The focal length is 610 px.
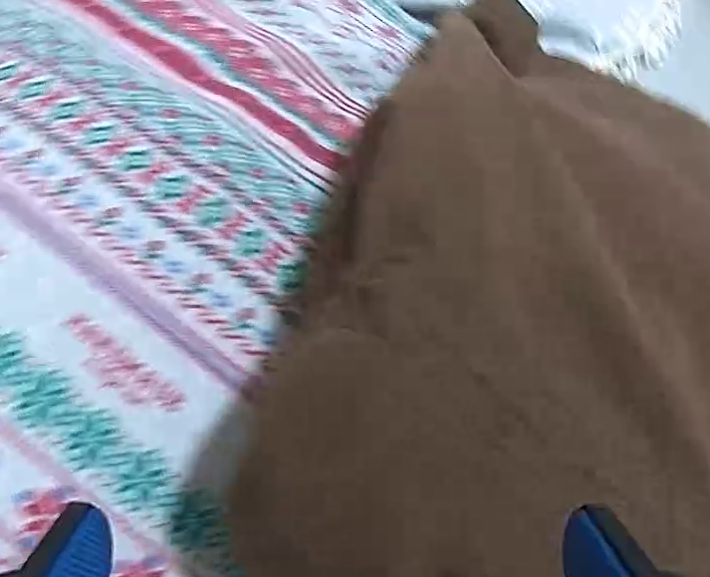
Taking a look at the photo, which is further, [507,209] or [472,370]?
[507,209]

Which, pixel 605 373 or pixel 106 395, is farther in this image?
pixel 605 373

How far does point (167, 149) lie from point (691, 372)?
0.720 ft

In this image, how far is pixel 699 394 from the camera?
218 millimetres

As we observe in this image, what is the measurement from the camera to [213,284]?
0.603 ft

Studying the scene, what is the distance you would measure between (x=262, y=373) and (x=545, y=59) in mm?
279

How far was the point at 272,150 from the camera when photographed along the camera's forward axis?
23.2 cm

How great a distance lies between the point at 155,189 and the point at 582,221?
0.161m

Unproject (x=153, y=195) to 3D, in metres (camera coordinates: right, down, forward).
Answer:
(-0.066, -0.031, 0.194)

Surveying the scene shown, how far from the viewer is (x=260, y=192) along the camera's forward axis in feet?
0.708

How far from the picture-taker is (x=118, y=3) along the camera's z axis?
245 mm

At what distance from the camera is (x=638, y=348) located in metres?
0.213

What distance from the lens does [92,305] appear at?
0.527 feet

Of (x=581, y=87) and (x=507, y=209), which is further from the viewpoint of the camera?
(x=581, y=87)

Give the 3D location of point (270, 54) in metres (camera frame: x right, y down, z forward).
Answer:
(-0.038, -0.108, 0.267)

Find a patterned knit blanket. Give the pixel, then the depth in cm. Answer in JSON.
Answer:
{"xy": [39, 279], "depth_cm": 15.7}

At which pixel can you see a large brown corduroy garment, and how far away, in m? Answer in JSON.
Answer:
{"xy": [577, 339], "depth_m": 0.198}

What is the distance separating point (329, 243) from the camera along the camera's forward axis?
0.206m

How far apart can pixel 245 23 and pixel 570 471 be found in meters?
0.237
